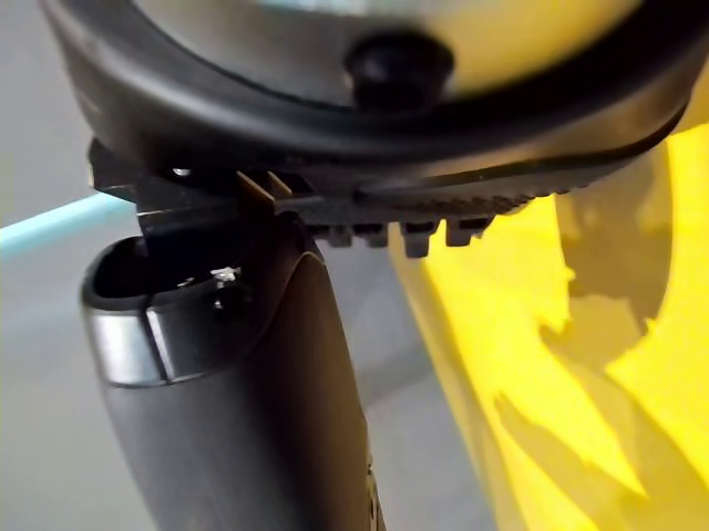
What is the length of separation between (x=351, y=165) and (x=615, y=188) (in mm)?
113

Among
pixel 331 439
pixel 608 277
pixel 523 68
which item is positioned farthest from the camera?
pixel 608 277

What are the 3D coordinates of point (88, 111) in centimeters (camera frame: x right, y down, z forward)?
(-4.9, -2.9, 6.1)

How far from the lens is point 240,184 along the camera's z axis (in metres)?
0.072

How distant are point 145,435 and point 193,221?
0.134ft

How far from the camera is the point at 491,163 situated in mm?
64

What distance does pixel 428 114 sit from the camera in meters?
0.059

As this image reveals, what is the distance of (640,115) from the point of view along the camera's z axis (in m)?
0.056

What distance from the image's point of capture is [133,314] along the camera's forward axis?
0.056 metres

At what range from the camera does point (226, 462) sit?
61 millimetres

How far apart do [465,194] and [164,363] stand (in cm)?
6.9

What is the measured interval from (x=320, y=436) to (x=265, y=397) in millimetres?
21

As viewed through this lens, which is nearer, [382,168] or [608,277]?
[382,168]

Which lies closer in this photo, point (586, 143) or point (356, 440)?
point (586, 143)

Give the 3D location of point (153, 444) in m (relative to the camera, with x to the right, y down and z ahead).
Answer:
(-0.037, 0.031, 0.061)

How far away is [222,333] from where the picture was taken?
56mm

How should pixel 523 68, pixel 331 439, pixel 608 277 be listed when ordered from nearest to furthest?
pixel 523 68
pixel 331 439
pixel 608 277

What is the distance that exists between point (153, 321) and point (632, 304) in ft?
0.541

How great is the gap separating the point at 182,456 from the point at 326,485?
0.031 m

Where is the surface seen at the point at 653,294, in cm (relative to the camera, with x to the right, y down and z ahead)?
(11.0, 0.9, 12.6)

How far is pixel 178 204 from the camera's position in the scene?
0.227ft

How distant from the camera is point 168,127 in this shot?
5.7 cm
